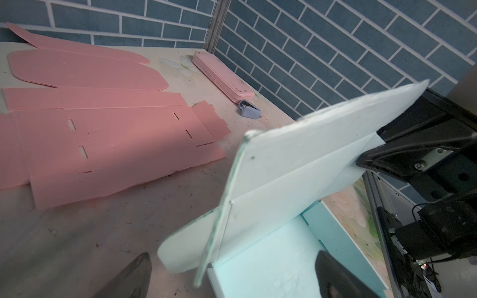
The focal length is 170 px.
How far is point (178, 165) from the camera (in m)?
0.247
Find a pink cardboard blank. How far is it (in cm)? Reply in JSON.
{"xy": [42, 41], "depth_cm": 27.5}
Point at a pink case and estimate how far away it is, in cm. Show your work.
Pixel: (226, 80)
Endpoints: (194, 52), (247, 99)
Apparent size = sqrt((247 - 194)**2 + (99 - 52)**2) = 71 px
True size ~ 20.4 cm
Distance from the camera = focal length * true size / apparent size = 170 * 20.4 / 71 = 48.8 cm
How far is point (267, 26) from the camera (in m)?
0.580
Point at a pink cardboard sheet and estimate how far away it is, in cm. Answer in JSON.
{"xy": [63, 97], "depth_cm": 23.1}
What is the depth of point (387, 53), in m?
0.478
